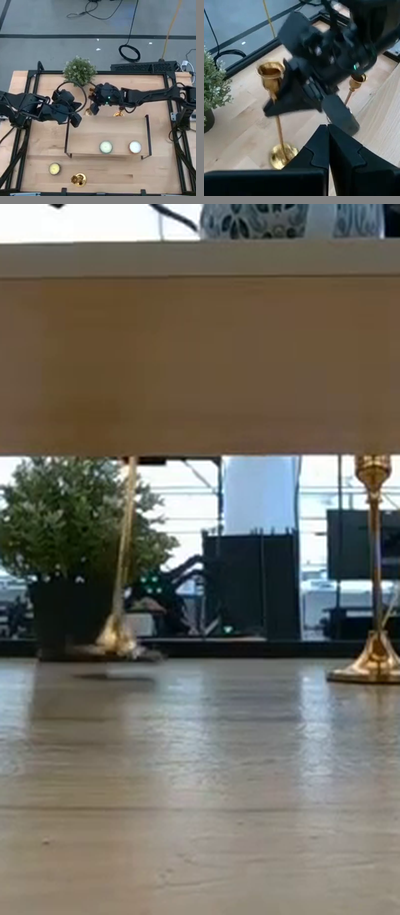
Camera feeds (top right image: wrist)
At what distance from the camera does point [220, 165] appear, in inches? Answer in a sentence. Point [220, 165] has a depth from the camera of 14.8 in.
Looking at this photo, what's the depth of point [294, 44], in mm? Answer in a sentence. The camera sees point [294, 44] at a depth of 175 mm.
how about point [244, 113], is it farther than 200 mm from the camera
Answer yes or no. yes
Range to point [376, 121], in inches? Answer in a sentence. The z-distance from the camera to point [376, 121] is 11.4 in.
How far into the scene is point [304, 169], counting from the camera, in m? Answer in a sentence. The z-distance from the camera to point [304, 169] is 0.037 m.
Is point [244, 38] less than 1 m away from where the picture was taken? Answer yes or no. no
